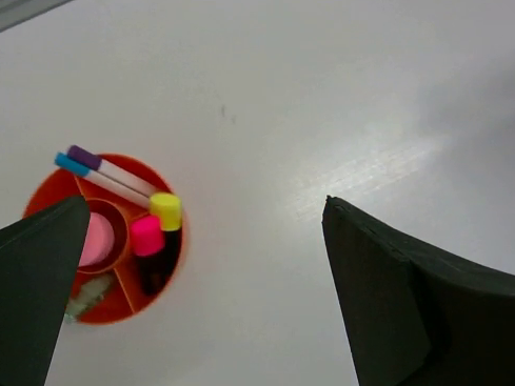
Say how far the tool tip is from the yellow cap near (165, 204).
approx. 7.6 inches
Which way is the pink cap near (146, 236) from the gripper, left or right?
left
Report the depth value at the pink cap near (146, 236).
approx. 13.4 inches
